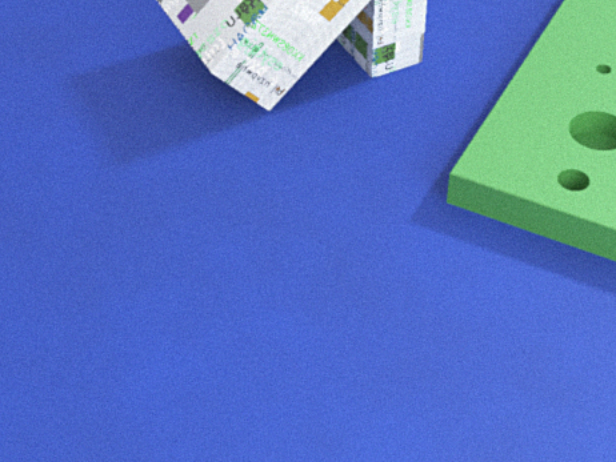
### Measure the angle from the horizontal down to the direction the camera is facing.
45°.

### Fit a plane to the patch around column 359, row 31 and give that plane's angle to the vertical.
0°.

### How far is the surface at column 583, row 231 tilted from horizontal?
90°.

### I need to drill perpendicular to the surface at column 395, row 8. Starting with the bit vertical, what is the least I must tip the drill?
90°.

